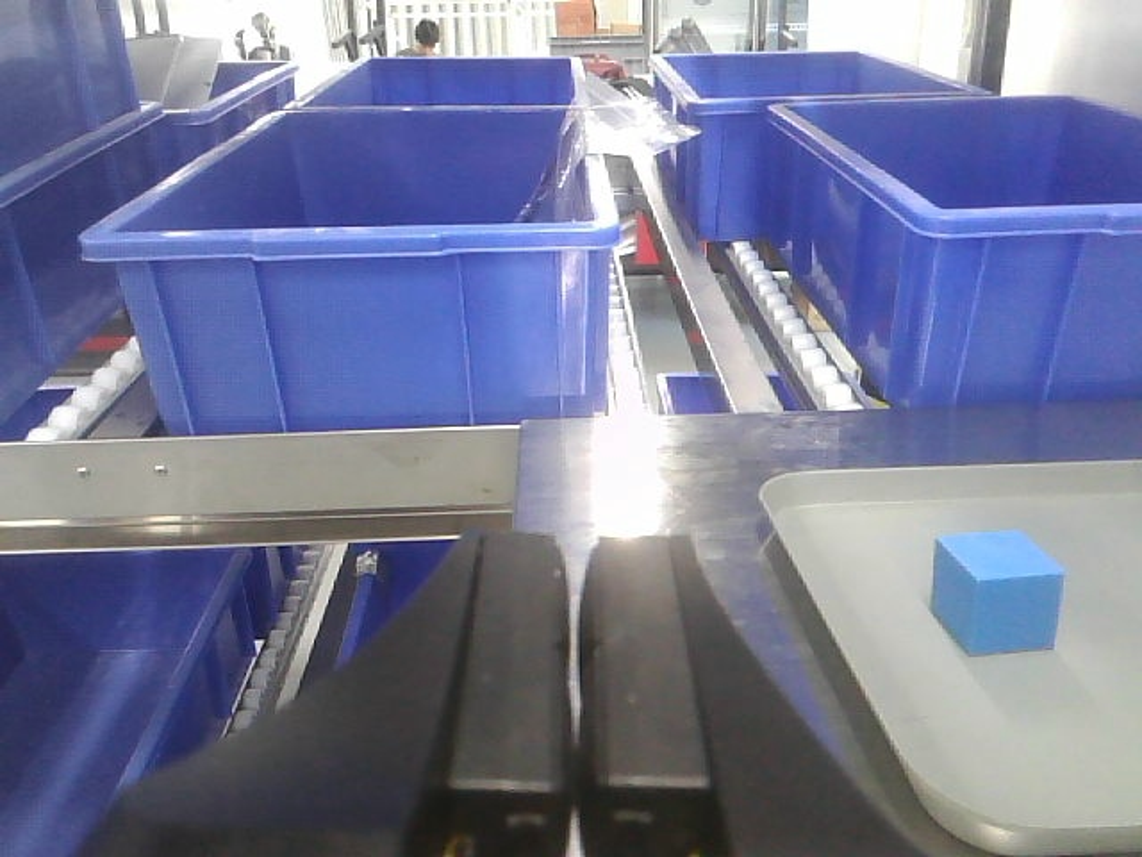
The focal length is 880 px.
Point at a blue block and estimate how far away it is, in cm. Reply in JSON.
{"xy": [996, 588], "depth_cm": 34.0}
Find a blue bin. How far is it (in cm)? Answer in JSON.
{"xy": [343, 268], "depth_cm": 57.8}
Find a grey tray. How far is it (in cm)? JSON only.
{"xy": [1017, 748], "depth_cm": 30.4}
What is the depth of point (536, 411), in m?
0.640
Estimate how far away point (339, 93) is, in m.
1.196
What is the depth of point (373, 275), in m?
0.581
